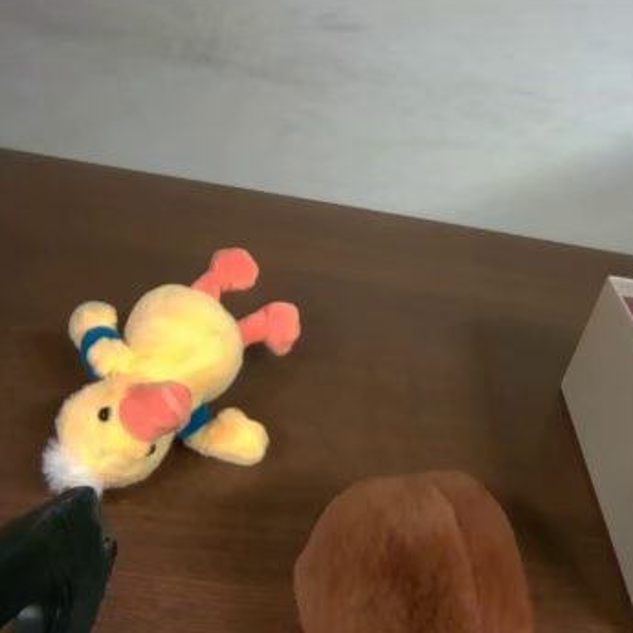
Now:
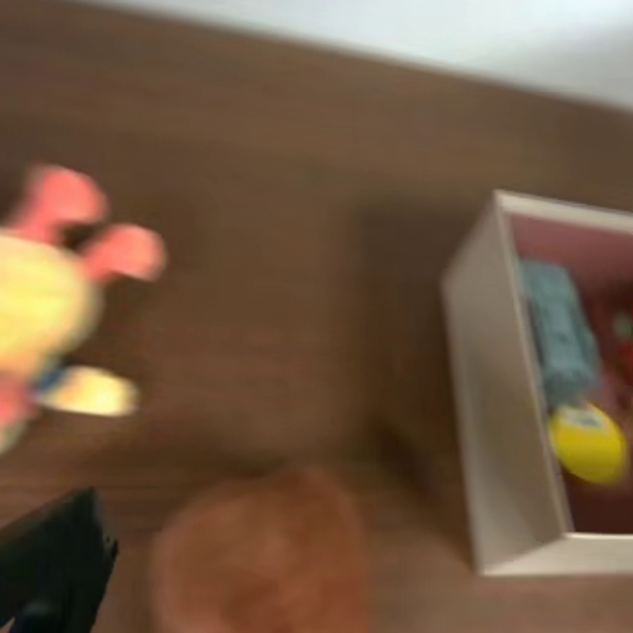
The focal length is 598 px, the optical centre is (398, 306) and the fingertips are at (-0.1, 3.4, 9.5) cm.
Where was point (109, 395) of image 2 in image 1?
[251, 438]
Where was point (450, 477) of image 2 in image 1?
[597, 557]
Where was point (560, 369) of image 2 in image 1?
out of view
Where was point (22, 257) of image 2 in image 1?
[198, 301]
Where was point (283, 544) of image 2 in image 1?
[446, 502]
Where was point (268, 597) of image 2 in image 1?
[433, 550]
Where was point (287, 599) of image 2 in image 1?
[452, 551]
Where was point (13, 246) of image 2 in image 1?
[193, 294]
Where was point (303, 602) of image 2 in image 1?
[468, 558]
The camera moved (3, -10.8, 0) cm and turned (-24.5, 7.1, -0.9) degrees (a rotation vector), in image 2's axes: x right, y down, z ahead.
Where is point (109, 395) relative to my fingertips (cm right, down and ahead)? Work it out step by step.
Same point in image 1: (251, 438)
Lens distortion: small
Corrected for the turn = (251, 438) rotated by (24.5, -7.1, 0.9) degrees = (169, 175)
Disparity in y = 175 − 395 = -220 px
Pixels from centre = 175 − 306 = -131 px
Depth = (focal length × move down − pixels from centre × move ahead) / disparity = (598 × (-10.8) − (-131) × 0) / (-220) = (-6458.4 − 0) / (-220) = -6458.4 / (-220) = 29.4 cm
Right of the camera ≈ -14.4 cm
Down from the camera ≈ 4.4 cm
Offset = (right, down, depth) − fingertips = (-14.4, 4.4, 29.4) − (-0.1, 3.4, 9.5) = (-14.3, 1.0, 19.9) cm
Would closing now pinch that exact spot? no
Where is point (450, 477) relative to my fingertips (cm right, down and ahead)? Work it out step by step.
Same point in image 1: (597, 557)
Lens distortion: small
Corrected for the turn = (597, 557) rotated by (24.5, -7.1, 0.9) degrees = (503, 287)
Disparity in y = 287 − 477 = -190 px
Pixels from centre = 287 − 306 = -19 px
Depth = (focal length × move down − pixels from centre × move ahead) / disparity = (598 × (-10.8) − (-19) × 0) / (-190) = (-6458.4 − 0) / (-190) = -6458.4 / (-190) = 34.0 cm
Right of the camera = (x − centre x) × depth / focal length = (450 − 398) × 34.0 / 598 = 3.0 cm
Down from the camera = (y − centre y) × depth / focal length = (477 − 306) × 34.0 / 598 = 9.7 cm
Offset = (right, down, depth) − fingertips = (3.0, 9.7, 34.0) − (-0.1, 3.4, 9.5) = (3.1, 6.3, 24.5) cm
Would closing now pinch that exact spot? no
